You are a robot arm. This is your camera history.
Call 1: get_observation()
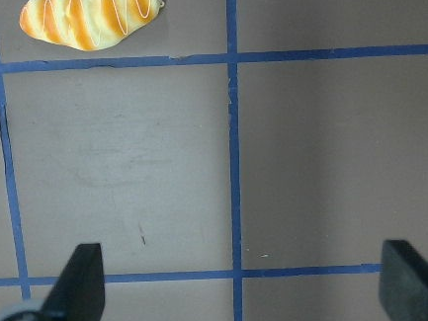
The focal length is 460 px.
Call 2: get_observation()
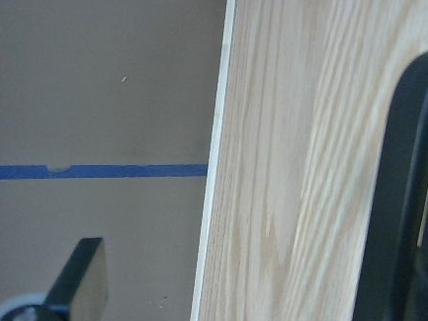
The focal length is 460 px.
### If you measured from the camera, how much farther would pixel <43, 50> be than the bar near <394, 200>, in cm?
18.5 centimetres.

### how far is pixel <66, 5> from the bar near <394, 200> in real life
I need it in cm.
26.5 centimetres.

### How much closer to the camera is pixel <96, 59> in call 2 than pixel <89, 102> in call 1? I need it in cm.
14.7 centimetres.

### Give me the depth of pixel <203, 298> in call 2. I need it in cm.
37.8 centimetres.

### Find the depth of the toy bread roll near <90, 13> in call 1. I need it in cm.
41.7 centimetres.

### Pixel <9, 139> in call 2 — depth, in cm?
31.7 centimetres.

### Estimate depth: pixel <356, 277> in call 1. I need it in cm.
53.1 centimetres.

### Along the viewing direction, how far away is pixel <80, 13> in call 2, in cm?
31.6 centimetres.

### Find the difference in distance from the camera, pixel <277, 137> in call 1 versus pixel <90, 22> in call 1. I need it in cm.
6.6 centimetres.

